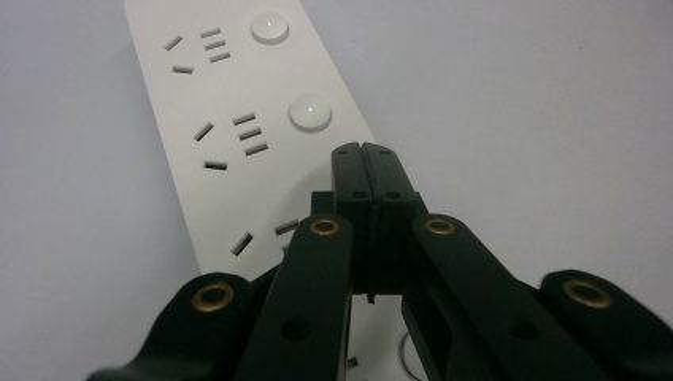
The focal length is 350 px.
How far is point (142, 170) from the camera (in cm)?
14.5
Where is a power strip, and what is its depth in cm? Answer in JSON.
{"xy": [256, 107], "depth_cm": 12.5}
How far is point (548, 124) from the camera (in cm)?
16.1
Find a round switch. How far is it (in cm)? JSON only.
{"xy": [270, 27], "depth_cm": 13.6}
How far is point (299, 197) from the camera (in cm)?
11.3
